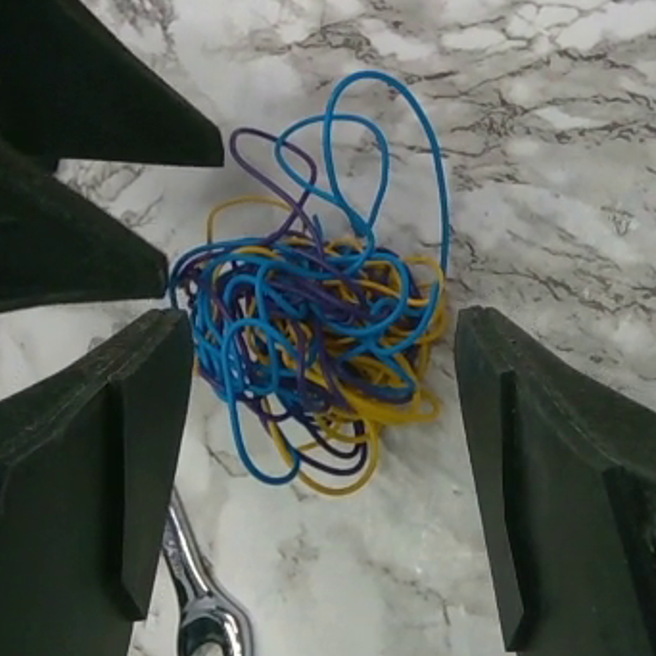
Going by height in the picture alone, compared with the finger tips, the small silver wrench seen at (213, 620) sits lower.
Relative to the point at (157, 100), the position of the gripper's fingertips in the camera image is lower.
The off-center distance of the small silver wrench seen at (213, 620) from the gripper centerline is 3.8 cm to the left.
